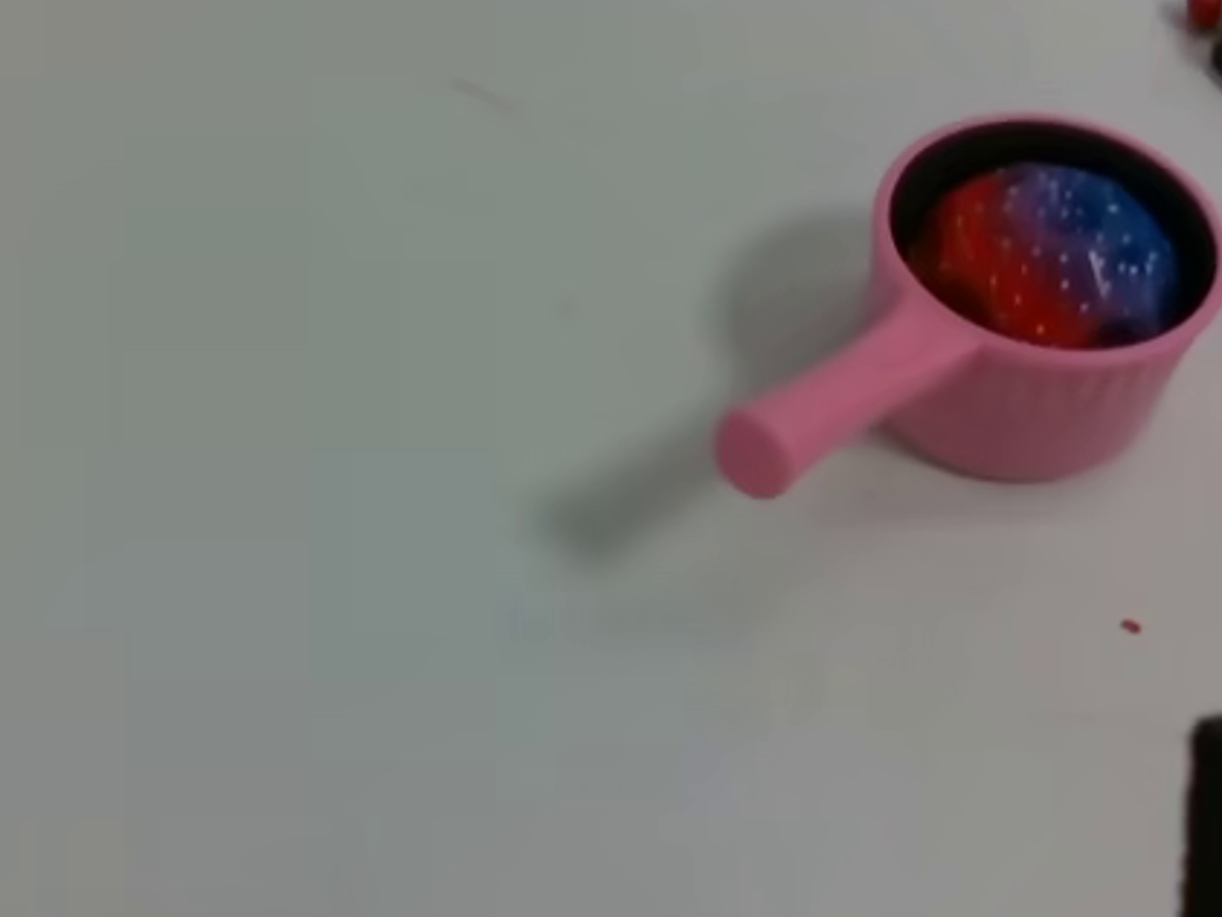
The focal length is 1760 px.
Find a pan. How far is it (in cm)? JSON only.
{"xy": [1020, 413], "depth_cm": 44.0}
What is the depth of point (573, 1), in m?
0.592
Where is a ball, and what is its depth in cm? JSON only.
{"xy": [1058, 253], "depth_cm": 44.3}
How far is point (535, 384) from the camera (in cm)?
48.2
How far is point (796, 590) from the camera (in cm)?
44.1
